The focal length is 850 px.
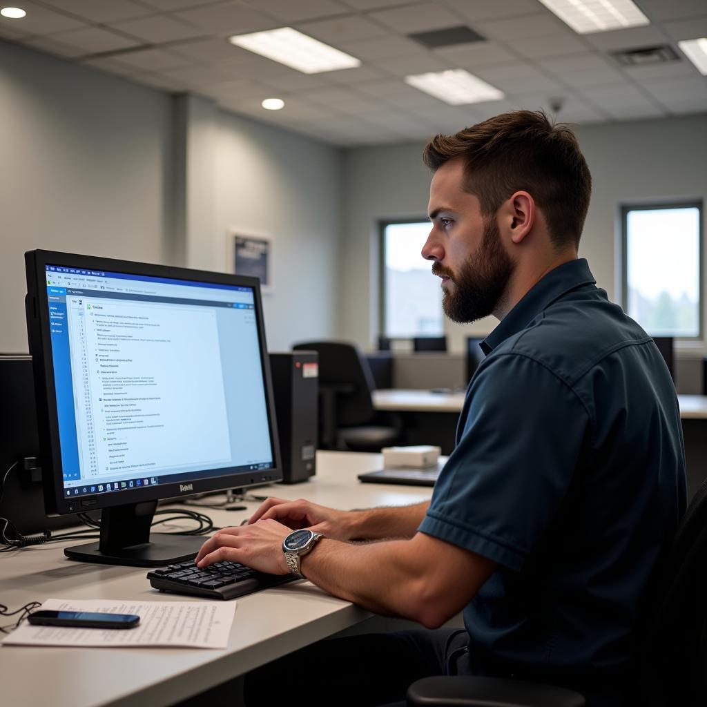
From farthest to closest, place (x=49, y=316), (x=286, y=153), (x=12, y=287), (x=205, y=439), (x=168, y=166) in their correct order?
1. (x=286, y=153)
2. (x=168, y=166)
3. (x=12, y=287)
4. (x=205, y=439)
5. (x=49, y=316)

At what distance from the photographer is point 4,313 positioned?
16.3 ft

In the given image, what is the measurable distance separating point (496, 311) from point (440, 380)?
177 inches

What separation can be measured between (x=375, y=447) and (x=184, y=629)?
3.92 metres

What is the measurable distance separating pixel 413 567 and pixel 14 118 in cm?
489

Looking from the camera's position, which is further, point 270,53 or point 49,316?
point 270,53

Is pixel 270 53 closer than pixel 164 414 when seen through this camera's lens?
No

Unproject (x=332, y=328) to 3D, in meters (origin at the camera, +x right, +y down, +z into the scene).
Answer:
(-0.20, -0.24, 8.26)

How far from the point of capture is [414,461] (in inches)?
83.7

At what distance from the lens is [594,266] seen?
723 cm

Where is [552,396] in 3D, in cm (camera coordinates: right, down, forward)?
(22, 5, 94)

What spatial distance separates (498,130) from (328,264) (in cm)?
700

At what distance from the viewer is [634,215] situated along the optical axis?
24.0 ft

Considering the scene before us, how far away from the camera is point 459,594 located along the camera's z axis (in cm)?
95

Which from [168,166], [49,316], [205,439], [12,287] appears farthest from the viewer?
[168,166]

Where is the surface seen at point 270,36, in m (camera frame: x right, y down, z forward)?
(-0.50, -1.90, 5.11)

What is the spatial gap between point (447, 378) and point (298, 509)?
4387 mm

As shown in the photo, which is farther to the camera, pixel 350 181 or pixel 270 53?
pixel 350 181

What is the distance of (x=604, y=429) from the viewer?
0.96 metres

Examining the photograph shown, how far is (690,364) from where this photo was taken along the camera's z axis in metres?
4.91

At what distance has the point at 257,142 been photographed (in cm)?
716

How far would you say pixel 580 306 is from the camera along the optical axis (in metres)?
1.08

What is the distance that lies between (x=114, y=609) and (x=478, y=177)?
2.42 feet
